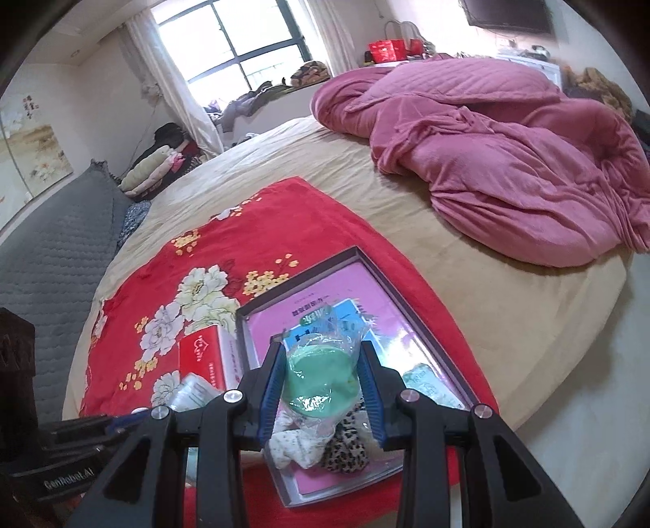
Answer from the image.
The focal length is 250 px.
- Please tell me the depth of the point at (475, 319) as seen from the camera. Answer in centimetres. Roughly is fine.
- ~28 cm
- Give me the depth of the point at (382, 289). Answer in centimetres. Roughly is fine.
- ~35 cm
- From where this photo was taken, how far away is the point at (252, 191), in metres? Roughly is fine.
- ~0.78 m
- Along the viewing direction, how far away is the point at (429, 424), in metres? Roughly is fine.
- ~0.06 m
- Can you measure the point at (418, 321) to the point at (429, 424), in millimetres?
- ~226 mm
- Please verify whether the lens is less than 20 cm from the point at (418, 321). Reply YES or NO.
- NO
